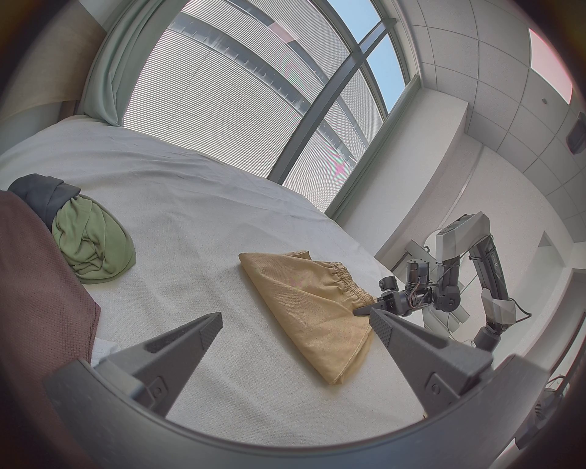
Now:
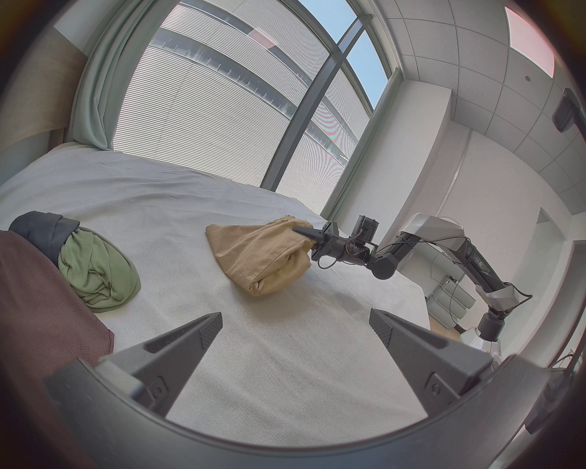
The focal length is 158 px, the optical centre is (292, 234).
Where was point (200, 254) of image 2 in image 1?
[202, 235]
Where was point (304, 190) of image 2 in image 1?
[310, 187]
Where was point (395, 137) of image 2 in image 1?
[406, 144]
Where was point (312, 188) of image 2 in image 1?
[318, 187]
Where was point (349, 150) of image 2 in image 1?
[359, 152]
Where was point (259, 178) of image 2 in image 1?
[266, 170]
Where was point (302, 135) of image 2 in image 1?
[313, 132]
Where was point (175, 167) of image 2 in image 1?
[184, 150]
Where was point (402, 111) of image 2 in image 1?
[416, 119]
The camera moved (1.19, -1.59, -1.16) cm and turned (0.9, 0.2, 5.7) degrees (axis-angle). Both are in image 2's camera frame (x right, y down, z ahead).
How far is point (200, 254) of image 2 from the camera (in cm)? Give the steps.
Match in image 1: (202, 235)
Lens distortion: too large to triangulate
Estimated depth ~ 29.3 cm
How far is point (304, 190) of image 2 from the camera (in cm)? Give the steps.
Match in image 1: (310, 187)
Lens distortion: small
With the camera's turn undone = (310, 187) rotated by (-0.9, -0.2, -5.7) degrees = (305, 188)
Shift in y = 188 - 190 = -2 px, too small to triangulate
Estimated depth ~ 176.5 cm
